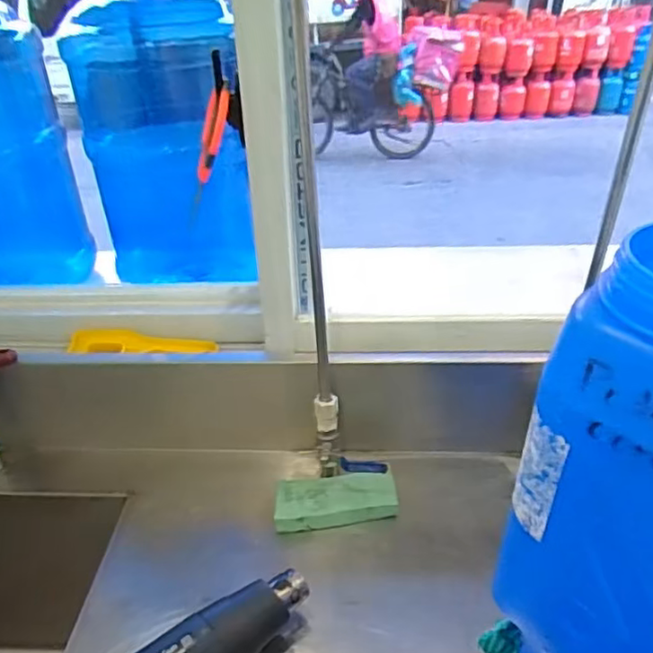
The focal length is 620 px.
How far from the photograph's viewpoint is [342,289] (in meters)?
0.884

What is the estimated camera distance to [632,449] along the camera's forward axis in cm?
33.4

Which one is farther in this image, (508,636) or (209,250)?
(209,250)

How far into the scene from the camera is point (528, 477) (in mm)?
408

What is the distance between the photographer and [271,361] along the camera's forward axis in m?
0.835

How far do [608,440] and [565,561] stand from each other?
10.2cm

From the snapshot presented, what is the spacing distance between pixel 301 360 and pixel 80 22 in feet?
1.712

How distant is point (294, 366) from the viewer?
0.846 meters

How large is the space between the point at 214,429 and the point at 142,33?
1.697 feet

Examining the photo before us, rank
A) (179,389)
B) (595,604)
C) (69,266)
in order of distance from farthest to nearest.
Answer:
(69,266) > (179,389) > (595,604)

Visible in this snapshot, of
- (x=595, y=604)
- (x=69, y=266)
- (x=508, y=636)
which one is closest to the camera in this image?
(x=595, y=604)

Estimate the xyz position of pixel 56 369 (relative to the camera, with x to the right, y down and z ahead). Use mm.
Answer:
(-339, 56, 771)

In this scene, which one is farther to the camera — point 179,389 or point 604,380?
point 179,389

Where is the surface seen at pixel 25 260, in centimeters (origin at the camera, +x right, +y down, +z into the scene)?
(-50.5, -10.6, 106.1)

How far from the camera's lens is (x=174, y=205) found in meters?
0.972

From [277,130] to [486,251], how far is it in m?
0.394

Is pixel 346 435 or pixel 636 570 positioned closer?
pixel 636 570

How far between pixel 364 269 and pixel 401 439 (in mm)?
252

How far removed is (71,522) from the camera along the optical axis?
1.360m

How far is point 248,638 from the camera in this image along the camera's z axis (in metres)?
0.543

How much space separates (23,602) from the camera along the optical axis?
1286 millimetres

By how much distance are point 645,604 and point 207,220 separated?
2.642ft

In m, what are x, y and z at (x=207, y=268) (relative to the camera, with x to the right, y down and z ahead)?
(-0.196, -0.090, 1.044)
